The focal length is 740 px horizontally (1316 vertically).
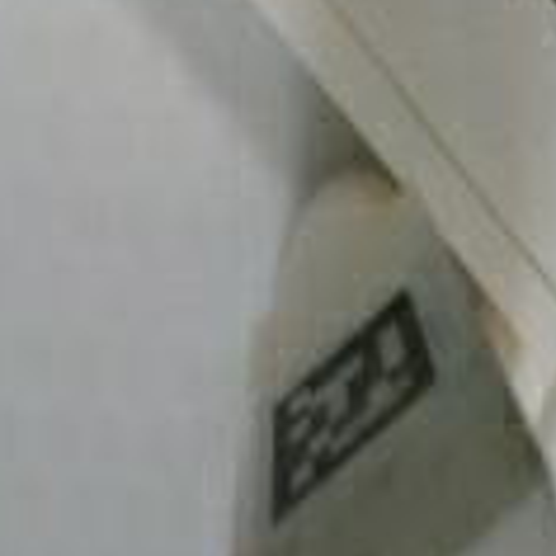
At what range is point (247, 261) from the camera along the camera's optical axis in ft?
0.483

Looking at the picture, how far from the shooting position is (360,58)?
11.7 centimetres

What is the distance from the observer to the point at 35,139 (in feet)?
0.473

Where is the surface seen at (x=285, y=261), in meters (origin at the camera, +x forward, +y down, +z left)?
(0.143, -0.002, -0.001)

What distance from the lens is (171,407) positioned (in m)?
0.152

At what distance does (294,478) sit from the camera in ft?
0.285

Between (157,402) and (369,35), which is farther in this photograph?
(157,402)

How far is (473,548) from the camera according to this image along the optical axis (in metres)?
0.060

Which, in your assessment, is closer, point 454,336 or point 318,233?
point 454,336

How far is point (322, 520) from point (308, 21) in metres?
0.054

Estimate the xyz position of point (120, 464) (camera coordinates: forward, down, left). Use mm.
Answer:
(154, 21, 31)

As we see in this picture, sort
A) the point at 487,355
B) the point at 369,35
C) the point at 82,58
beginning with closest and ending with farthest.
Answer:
the point at 487,355
the point at 369,35
the point at 82,58

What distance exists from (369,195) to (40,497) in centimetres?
7.5

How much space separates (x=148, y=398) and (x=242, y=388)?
0.019m

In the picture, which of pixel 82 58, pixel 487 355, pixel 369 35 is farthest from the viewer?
pixel 82 58

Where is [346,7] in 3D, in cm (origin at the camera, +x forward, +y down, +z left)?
(11.6, -2.4, -1.1)

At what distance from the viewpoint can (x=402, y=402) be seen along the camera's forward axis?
0.269ft

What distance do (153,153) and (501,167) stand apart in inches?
2.56

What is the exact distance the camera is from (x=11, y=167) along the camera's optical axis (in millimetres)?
145

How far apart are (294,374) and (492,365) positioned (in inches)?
1.46

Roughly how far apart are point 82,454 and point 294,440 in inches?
2.87

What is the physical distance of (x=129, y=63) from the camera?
142 millimetres

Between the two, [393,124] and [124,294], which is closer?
[393,124]
